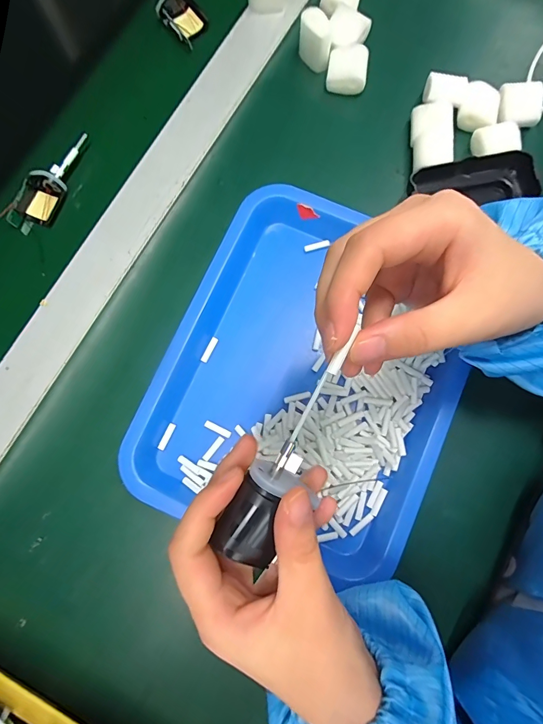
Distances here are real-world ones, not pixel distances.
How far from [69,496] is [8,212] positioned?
0.263m

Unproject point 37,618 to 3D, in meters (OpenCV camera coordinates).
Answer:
(-0.186, 0.204, 0.288)

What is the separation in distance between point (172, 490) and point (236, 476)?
0.150 metres

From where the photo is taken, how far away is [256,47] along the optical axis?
16.15 inches

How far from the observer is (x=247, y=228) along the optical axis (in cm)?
33.4

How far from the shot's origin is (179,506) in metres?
0.279

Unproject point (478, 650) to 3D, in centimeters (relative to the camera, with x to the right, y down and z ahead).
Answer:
(13.7, 19.2, 23.5)

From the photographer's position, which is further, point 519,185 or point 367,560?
point 519,185

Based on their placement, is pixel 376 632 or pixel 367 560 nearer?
pixel 376 632

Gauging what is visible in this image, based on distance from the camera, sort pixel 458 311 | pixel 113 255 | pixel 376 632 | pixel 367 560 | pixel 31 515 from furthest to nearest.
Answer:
pixel 113 255
pixel 31 515
pixel 367 560
pixel 376 632
pixel 458 311

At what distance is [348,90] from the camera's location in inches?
15.13

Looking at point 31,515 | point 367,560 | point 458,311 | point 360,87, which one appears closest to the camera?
point 458,311

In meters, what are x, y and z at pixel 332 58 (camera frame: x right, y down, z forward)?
(0.059, -0.292, 0.384)

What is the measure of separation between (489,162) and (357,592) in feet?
1.227

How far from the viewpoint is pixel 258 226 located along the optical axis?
0.336 metres

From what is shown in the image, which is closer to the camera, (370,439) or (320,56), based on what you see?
(370,439)

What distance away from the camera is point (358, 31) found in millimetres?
386

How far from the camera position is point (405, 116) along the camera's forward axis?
381mm

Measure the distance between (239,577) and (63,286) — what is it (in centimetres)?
28.8

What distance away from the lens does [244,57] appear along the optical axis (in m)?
0.405

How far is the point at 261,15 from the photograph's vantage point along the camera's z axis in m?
0.412

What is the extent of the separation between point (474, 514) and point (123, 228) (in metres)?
0.392

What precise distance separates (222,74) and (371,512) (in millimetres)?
437
